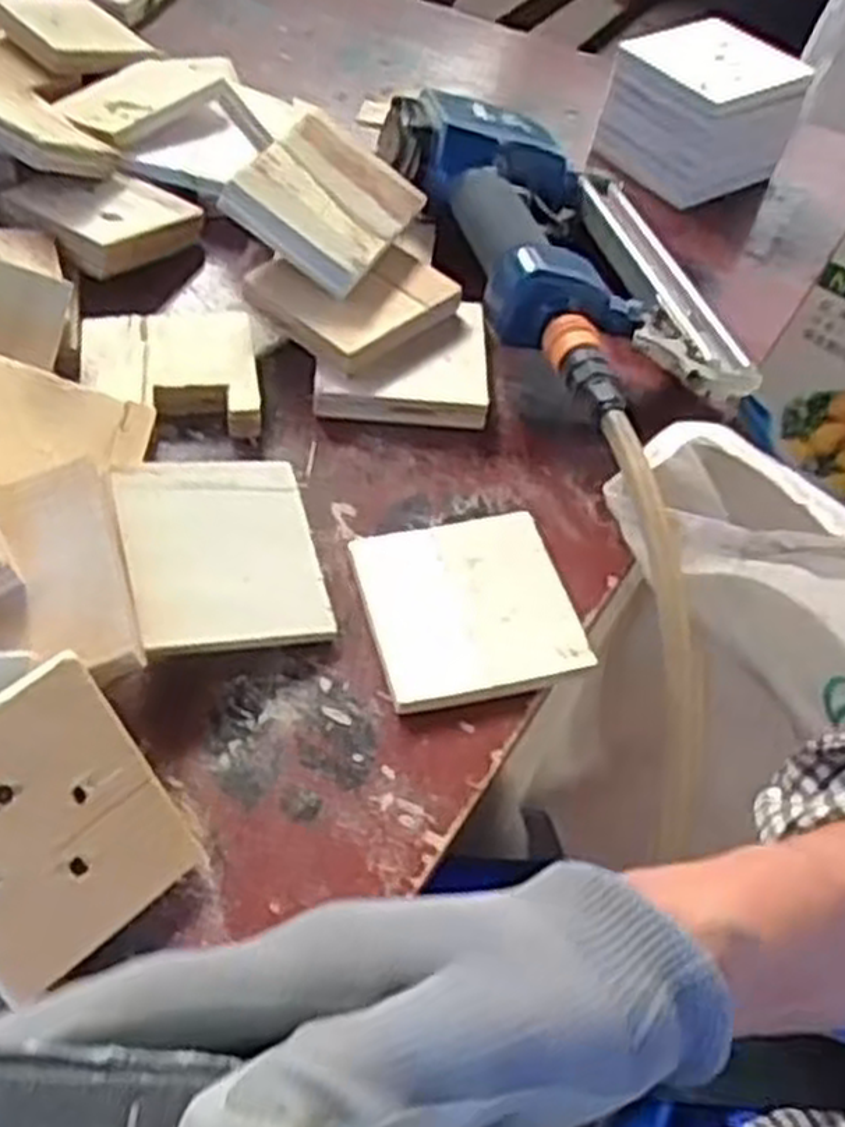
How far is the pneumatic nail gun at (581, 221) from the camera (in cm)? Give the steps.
Edge pixels: (390, 105), (761, 381)
Real size: about 26.3 cm
Size in the image = sqrt((761 - 390)^2 + (381 - 105)^2) = 462 px
Focal length: about 1070 px
Depth = focal length * real size / size in the image = 1070 * 26.3 / 462 = 60.9 cm
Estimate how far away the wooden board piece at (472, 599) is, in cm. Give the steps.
Edge pixels: (370, 631), (565, 587)
Real size: about 8.9 cm
Size in the image = sqrt((565 - 370)^2 + (631 - 587)^2) = 200 px
Depth = focal length * real size / size in the image = 1070 * 8.9 / 200 = 47.6 cm
